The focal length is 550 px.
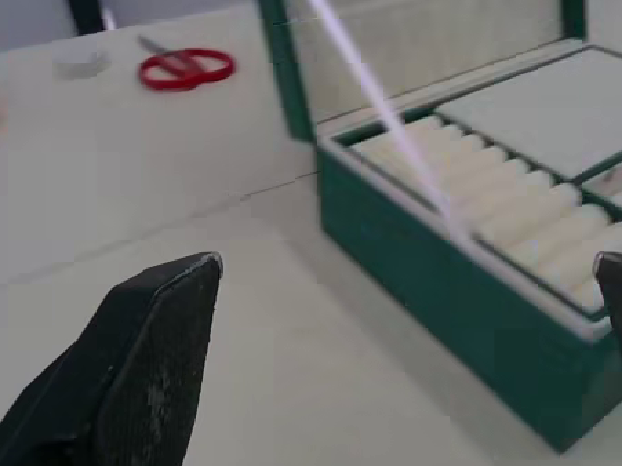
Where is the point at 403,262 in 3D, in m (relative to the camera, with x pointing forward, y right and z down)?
(0.251, 0.043, 0.014)

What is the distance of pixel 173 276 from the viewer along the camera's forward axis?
83mm

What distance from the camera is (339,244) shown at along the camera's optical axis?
301 mm

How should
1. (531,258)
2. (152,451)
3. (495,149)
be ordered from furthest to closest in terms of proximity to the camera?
(495,149) → (531,258) → (152,451)

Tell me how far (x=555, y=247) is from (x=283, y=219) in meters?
0.17

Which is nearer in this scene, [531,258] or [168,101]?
[531,258]

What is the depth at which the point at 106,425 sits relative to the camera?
60mm

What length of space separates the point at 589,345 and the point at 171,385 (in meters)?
0.14

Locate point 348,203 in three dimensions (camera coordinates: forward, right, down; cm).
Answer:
(27.6, 1.9, -1.5)

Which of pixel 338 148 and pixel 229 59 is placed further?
pixel 229 59

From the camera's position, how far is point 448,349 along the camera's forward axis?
0.804 feet

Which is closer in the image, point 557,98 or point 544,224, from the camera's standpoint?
point 544,224

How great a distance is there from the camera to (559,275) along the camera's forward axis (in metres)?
0.20

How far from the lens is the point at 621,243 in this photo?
207mm

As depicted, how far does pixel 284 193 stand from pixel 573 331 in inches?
8.36

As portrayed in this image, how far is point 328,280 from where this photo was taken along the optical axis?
287mm

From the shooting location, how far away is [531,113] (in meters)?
0.29

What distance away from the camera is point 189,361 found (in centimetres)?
8.6

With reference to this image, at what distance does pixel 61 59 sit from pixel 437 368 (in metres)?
0.48

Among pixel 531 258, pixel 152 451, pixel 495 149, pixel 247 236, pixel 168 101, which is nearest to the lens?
pixel 152 451

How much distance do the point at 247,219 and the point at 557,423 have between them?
20.5 centimetres

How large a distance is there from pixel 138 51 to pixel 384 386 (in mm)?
469

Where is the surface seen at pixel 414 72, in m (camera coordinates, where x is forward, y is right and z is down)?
(0.320, 0.062, -0.096)
